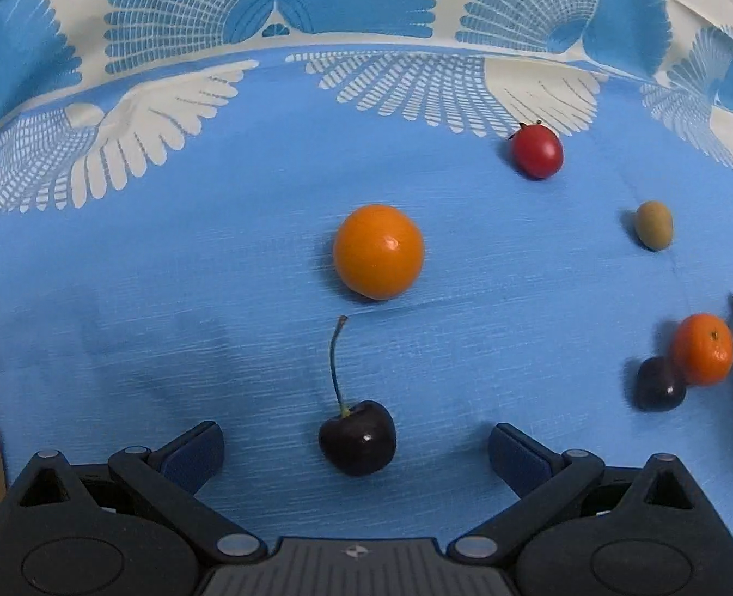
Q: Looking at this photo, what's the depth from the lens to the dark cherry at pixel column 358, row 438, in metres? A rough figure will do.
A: 0.13
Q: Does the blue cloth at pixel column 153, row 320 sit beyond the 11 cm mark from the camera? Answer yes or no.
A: Yes.
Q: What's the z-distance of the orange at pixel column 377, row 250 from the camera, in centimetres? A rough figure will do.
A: 15
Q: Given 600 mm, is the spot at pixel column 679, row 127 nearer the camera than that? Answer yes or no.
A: Yes.
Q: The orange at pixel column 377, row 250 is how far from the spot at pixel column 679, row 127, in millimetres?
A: 368
